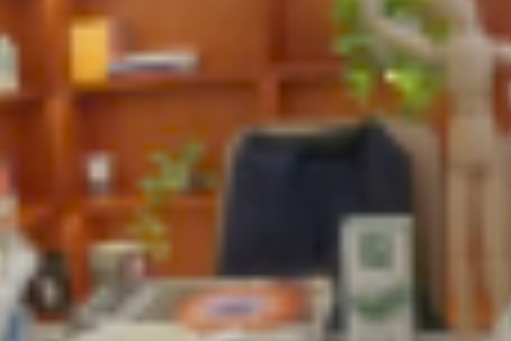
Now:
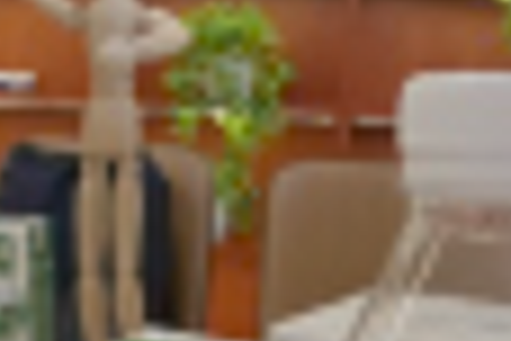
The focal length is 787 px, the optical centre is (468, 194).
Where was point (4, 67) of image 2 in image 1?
[165, 48]
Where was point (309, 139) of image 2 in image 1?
hidden
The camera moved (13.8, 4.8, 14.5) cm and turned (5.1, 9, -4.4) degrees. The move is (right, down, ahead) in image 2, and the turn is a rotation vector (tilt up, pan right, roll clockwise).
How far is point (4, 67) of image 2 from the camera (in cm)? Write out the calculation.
In image 1: (165, 48)
Lens distortion: too large to triangulate
Depth by eye ≈ 226.6 cm
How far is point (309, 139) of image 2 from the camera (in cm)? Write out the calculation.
In image 1: hidden, so can't triangulate
Depth by eye ≈ 237.1 cm
